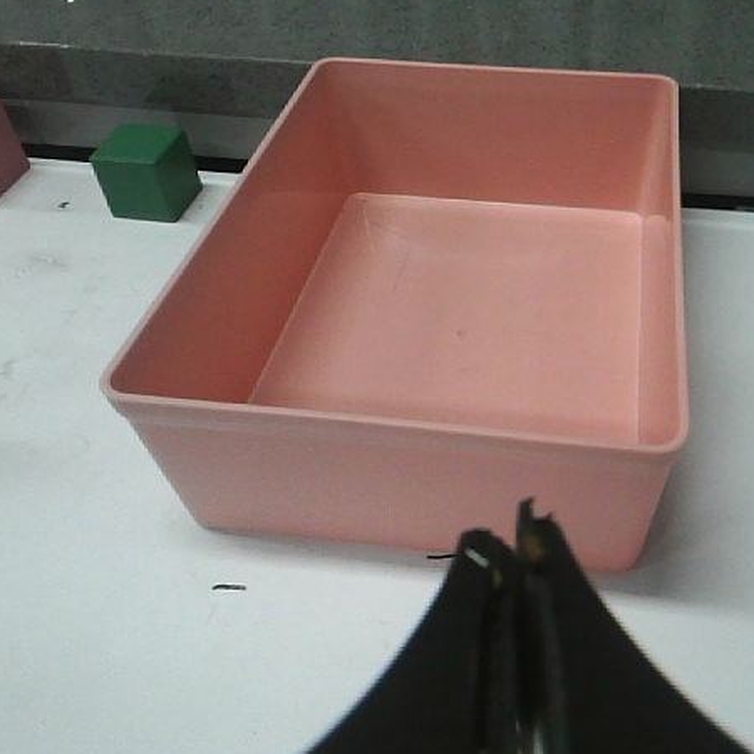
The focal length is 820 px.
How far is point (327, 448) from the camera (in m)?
0.339
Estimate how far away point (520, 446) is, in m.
0.320
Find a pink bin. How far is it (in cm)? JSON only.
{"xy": [414, 334], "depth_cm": 50.4}
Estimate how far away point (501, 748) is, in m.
0.076
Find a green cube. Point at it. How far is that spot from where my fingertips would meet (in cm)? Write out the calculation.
Where the fingertips would meet: pixel (518, 590), depth ~ 11.7 cm
Green cube: pixel (143, 166), depth ~ 56.3 cm
Ahead = object depth - fingertip depth = 56.3 - 11.7 = 44.6 cm
Right of the fingertips ~ -24.3 cm
Down from the fingertips ~ -16.6 cm
Total distance = sqrt(ahead**2 + right**2 + down**2) = sqrt(44.6**2 + (-24.3)**2 + (-16.6)**2) = 53.4 cm
